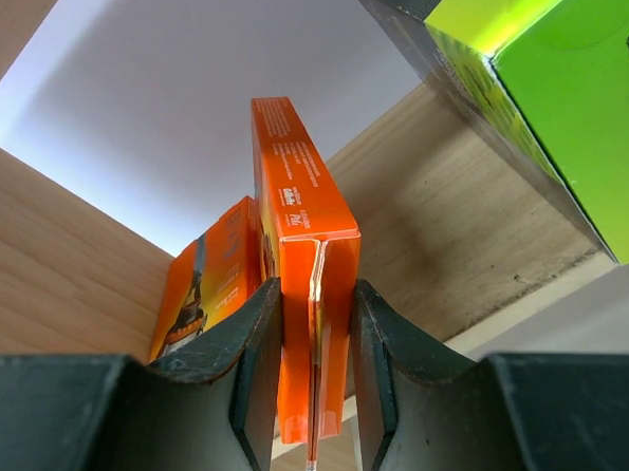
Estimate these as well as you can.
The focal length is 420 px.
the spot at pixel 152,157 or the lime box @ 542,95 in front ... The lime box @ 542,95
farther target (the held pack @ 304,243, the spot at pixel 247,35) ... The spot at pixel 247,35
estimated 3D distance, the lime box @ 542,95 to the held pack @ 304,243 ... 72 mm
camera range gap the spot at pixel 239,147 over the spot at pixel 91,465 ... 356 mm
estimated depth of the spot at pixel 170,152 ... 388 mm
